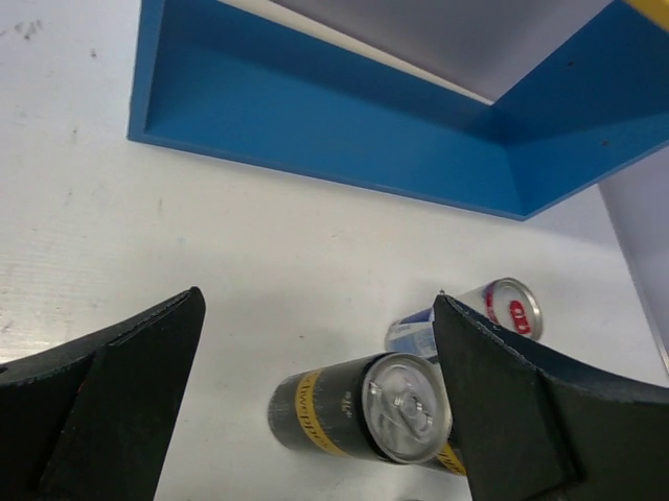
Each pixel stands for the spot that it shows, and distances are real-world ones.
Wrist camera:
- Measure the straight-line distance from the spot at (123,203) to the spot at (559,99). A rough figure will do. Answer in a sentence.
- Measured point to point, the spot at (123,203) and the spot at (559,99) are 54 cm apart.
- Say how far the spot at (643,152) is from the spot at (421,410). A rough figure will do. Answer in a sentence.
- Measured point to point, the spot at (643,152) and the spot at (421,410) are 42 cm apart.
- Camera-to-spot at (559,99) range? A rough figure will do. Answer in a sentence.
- In this image, the depth of the spot at (559,99) is roughly 54 cm.
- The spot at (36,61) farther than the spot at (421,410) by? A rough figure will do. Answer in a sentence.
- Depth-wise, the spot at (36,61) exceeds the spot at (421,410) by 12 cm.
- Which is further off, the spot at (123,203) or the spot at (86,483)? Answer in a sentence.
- Comparing the spot at (123,203) with the spot at (86,483), the object at greater depth is the spot at (123,203).
